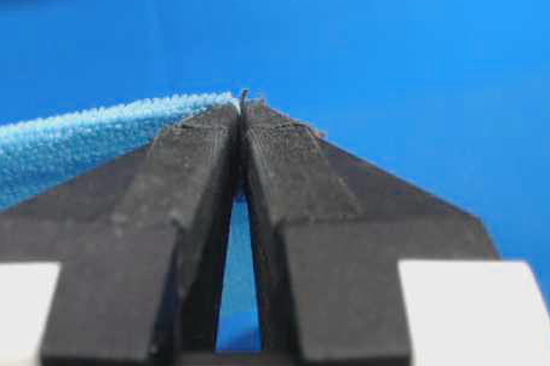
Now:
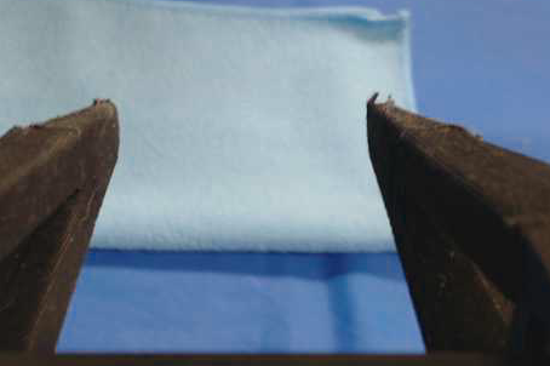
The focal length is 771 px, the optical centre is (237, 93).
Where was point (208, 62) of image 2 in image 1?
out of view
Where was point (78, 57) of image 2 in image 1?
out of view
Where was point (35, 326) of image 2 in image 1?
on the gripper
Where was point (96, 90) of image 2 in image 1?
out of view
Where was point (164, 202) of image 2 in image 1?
out of view
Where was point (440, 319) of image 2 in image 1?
on the gripper
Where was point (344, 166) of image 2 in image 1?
out of view
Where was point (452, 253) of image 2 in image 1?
on the gripper
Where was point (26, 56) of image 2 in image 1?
out of view
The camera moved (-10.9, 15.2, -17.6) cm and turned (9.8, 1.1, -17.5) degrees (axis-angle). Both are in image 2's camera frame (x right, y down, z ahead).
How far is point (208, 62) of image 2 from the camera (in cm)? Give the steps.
Match in image 1: out of view, so can't triangulate
Depth ≈ 38.5 cm
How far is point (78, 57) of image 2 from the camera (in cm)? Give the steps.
Match in image 1: out of view, so can't triangulate
Depth ≈ 38.0 cm
